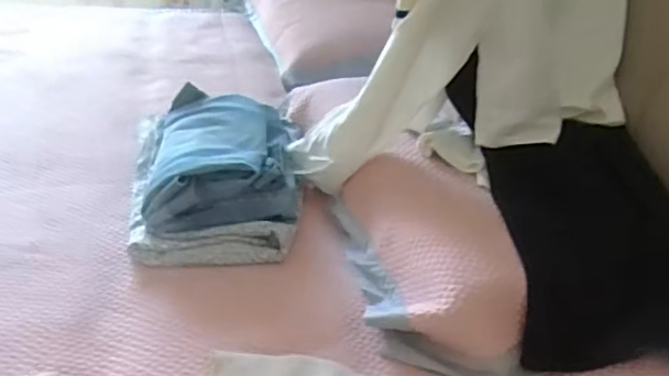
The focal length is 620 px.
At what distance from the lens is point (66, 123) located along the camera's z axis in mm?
1044

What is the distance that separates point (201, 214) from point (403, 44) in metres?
0.320

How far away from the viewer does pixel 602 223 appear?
2.321 ft

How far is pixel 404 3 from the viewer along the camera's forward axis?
70.1cm

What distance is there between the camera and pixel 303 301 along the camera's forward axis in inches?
28.22

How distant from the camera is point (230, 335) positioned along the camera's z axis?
0.667 m

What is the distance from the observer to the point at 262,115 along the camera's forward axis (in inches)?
36.53

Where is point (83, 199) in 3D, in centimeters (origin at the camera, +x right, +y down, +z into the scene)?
(-34.6, 1.6, 85.9)

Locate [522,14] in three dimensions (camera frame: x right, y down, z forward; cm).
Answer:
(22.2, -20.5, 73.8)

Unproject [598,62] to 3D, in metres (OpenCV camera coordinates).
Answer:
(0.358, -0.171, 0.849)

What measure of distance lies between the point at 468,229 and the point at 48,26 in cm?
112.4

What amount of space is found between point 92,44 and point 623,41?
106.5 cm

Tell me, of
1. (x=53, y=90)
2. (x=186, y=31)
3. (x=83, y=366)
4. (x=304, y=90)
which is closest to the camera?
(x=83, y=366)

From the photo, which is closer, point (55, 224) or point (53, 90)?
point (55, 224)

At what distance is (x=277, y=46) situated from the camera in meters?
1.297

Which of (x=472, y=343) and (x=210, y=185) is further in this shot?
(x=210, y=185)

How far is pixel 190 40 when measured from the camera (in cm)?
144.5

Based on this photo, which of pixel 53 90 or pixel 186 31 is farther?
pixel 186 31

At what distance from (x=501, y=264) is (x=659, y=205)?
20.1 cm

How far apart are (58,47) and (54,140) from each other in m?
0.440

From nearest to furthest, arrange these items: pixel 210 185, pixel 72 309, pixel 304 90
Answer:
pixel 72 309
pixel 210 185
pixel 304 90

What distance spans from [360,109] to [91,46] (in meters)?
0.846

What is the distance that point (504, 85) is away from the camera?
77.3 cm
